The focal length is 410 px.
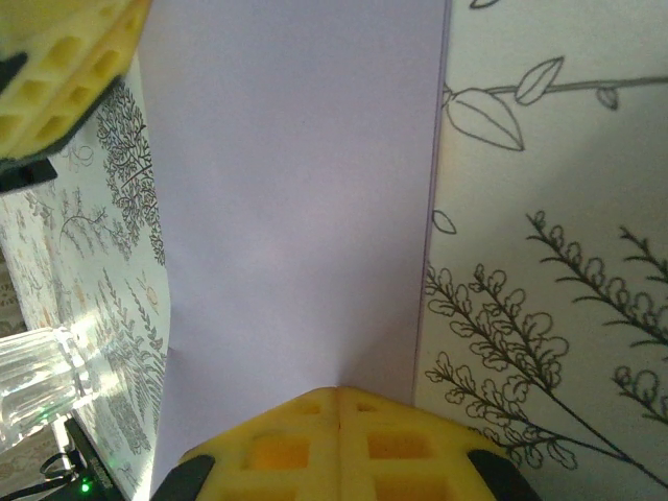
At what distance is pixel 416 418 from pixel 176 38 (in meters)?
0.10

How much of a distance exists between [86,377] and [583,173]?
1.200 feet

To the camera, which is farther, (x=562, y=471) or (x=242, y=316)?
(x=242, y=316)

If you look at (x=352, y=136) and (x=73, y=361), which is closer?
(x=352, y=136)

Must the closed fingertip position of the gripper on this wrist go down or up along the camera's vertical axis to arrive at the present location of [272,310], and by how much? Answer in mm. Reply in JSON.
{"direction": "up", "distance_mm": 21}

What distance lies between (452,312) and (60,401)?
0.35 m

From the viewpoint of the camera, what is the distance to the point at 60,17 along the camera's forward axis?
0.08 metres

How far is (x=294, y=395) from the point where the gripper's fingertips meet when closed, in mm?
17

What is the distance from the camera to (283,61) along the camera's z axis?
0.245 ft

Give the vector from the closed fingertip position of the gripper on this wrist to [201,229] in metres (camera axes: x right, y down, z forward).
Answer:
(-0.039, -0.041, 0.021)

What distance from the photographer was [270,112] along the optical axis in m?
0.08

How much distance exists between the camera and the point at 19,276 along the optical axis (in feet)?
1.42

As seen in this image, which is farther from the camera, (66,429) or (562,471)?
(66,429)

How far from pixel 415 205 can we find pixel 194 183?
69mm

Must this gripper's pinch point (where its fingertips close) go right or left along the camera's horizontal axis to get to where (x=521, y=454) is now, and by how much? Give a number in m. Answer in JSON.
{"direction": "right", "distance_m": 0.028}

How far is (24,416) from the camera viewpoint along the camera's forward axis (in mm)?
287

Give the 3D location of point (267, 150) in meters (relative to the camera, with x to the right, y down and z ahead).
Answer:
(-0.014, -0.021, 0.085)

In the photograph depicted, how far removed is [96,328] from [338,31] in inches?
9.74

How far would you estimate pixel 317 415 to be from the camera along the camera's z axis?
0.07m

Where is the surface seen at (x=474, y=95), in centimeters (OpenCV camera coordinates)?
(1.8, -2.0, 5.3)

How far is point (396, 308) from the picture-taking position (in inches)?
2.89

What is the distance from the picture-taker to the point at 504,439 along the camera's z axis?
0.07 meters

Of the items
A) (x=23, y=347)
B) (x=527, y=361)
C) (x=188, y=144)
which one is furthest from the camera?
(x=23, y=347)

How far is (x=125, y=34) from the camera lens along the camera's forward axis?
0.10m

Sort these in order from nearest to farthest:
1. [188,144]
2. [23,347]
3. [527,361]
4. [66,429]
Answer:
1. [527,361]
2. [188,144]
3. [23,347]
4. [66,429]

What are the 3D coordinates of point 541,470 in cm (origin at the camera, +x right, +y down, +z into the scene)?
(3.2, 3.4, 6.3)
